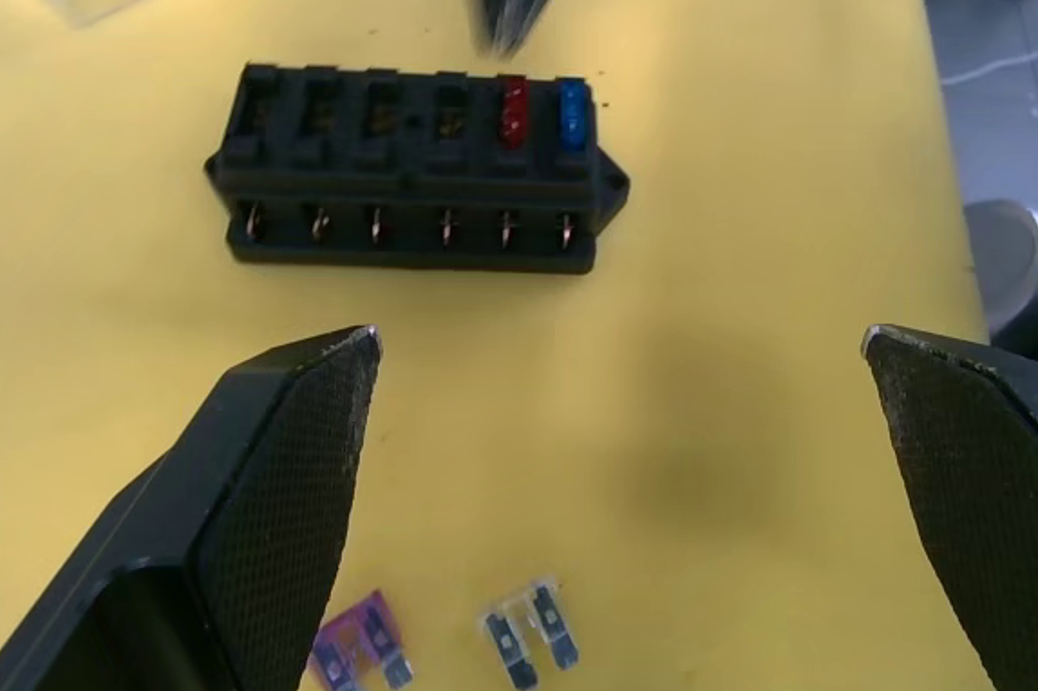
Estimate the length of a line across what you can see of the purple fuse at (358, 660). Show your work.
Real span ≈ 1.7 cm
Opposite edges: (323, 683), (398, 636)
Span in pixels = √((398 - 323)² + (683 - 636)²) = 89 px
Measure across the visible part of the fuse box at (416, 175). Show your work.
Real span ≈ 4.8 cm
Opposite edges: (414, 266), (420, 74)
Span in pixels = √((420 - 414)² + (266 - 74)²) = 192 px
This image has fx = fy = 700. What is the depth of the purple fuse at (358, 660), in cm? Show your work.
Distance = focal length × real span / span in pixels = 700 × 1.7 / 89 = 13.4 cm
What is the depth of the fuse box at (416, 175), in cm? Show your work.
Distance = focal length × real span / span in pixels = 700 × 4.8 / 192 = 17.5 cm
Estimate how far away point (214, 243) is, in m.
0.187
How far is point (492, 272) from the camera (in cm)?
18.6
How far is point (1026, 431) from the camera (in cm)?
6.7
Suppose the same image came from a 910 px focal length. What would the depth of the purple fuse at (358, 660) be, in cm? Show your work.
Distance = focal length × real span / span in pixels = 910 × 1.7 / 89 = 17.4 cm
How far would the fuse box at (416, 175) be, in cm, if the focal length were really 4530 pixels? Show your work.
Distance = focal length × real span / span in pixels = 4530 × 4.8 / 192 = 113.2 cm
